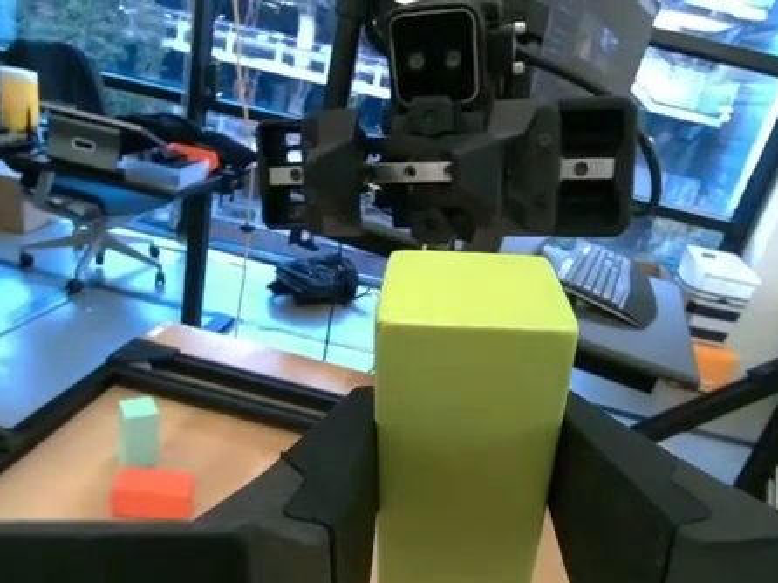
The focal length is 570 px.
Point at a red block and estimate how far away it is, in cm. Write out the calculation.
Location: (150, 491)
Endpoints: (112, 491), (192, 496)
Size in pixels = √((192 − 112)² + (496 − 491)²) = 80 px
Actual size ≈ 6.5 cm
Depth = focal length × actual size / size in pixels = 570 × 6.5 / 80 = 46.3 cm
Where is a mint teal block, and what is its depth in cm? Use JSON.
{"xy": [138, 416], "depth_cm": 51.6}
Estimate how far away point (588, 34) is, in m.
0.884
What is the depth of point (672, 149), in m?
3.245
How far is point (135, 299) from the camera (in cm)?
273.4
